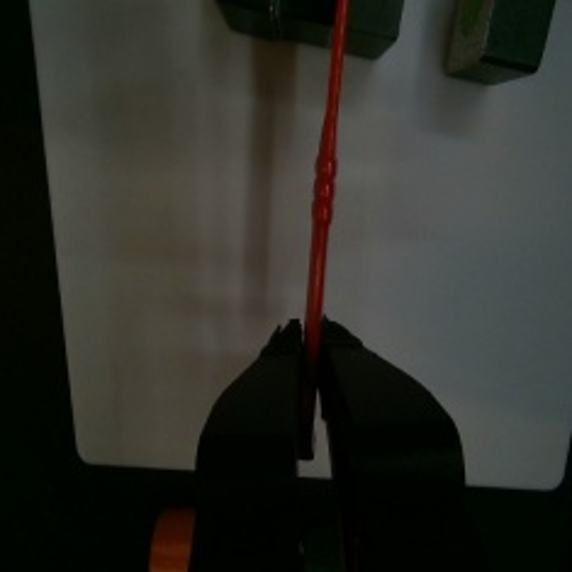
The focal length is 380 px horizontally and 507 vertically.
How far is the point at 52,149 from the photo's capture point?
169 mm

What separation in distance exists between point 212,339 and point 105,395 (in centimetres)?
6.2

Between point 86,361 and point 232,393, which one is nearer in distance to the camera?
point 232,393

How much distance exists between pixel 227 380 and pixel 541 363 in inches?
6.06

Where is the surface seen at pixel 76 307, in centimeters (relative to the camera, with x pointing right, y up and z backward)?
(-10.2, -0.8, -18.5)

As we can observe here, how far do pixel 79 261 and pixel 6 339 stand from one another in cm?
5.2

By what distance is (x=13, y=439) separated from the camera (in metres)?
0.20

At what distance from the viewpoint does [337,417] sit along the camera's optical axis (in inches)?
3.69

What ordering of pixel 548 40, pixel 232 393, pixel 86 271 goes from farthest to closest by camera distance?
1. pixel 86 271
2. pixel 548 40
3. pixel 232 393

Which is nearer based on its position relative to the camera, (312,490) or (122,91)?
(122,91)

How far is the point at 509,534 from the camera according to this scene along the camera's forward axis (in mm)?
207

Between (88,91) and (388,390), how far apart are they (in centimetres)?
15.6

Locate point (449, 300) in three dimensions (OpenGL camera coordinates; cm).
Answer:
(7.7, -0.5, -17.9)

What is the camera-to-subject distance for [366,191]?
169 millimetres

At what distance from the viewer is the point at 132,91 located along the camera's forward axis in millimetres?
162

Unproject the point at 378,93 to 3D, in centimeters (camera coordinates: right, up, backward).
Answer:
(3.9, 6.1, -16.0)

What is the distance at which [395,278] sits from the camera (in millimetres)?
177

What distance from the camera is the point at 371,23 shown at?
12.9cm

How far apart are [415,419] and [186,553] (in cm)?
16.0

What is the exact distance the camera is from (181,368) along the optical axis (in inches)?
7.46

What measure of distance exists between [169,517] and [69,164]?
142mm

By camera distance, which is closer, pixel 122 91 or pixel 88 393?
pixel 122 91

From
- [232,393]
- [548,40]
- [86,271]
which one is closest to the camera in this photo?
[232,393]
